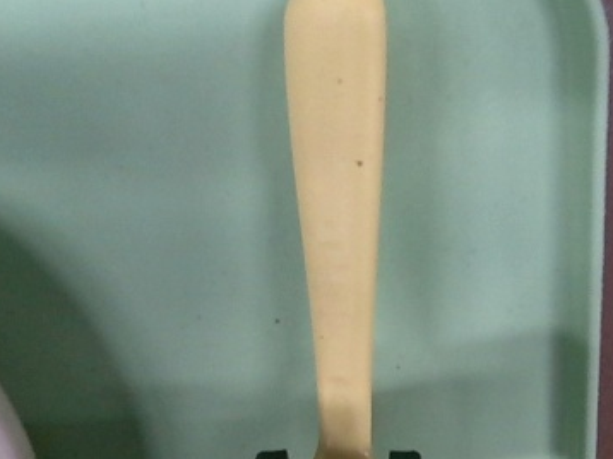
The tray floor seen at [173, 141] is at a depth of 163 millimetres.
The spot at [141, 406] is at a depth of 182 millimetres.
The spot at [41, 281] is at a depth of 175 millimetres.
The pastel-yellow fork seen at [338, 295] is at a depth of 138 millimetres.
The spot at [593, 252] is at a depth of 155 millimetres.
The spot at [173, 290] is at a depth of 172 millimetres.
